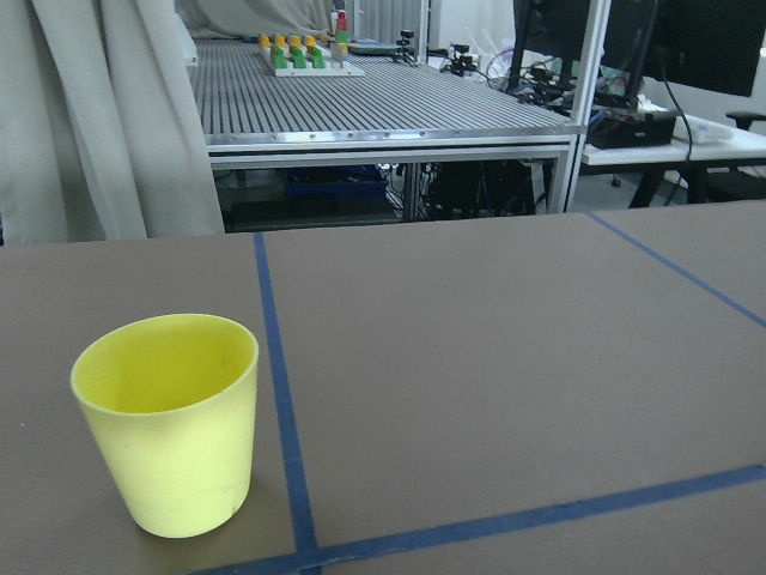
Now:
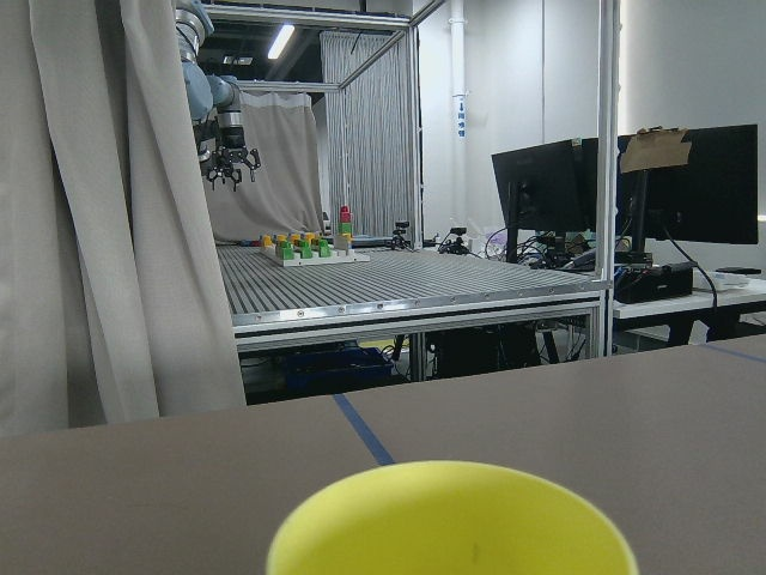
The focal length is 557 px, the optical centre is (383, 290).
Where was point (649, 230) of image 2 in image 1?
[649, 69]
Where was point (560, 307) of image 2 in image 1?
[530, 148]
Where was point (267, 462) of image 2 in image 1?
[182, 287]
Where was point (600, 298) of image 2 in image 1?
[570, 143]
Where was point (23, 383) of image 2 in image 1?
[21, 187]
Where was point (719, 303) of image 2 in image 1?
[692, 157]
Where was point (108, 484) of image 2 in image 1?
[65, 293]
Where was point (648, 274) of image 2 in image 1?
[625, 121]
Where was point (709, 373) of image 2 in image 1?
[566, 242]
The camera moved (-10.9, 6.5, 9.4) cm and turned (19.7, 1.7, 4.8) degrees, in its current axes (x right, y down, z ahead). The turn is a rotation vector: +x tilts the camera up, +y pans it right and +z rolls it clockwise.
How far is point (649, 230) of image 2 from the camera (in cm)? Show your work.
Match in image 1: (649, 69)
Lens distortion: small
Without the rotation = (649, 69) rotated by (-19.7, -1.7, -4.8) degrees = (600, 254)
Parallax in x = 600 - 649 = -49 px
Pixels from centre = 600 - 383 = 217 px
Depth = (focal length * move right - pixels from centre * move ahead) / parallax = (557 * (-10.9) - 217 * 9.4) / (-49) = (-6071.3 - 2039.8) / (-49) = -8111.1 / (-49) = 165.5 cm
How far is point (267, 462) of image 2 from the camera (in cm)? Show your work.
Match in image 1: (182, 287)
Lens distortion: small
Without the rotation = (182, 287) rotated by (-19.7, -1.7, -4.8) degrees = (158, 507)
Parallax in x = 158 - 267 = -109 px
Pixels from centre = 158 - 383 = -225 px
Depth = (focal length * move right - pixels from centre * move ahead) / parallax = (557 * (-10.9) - (-225) * 9.4) / (-109) = (-6071.3 - (-2115)) / (-109) = -3956.3 / (-109) = 36.3 cm
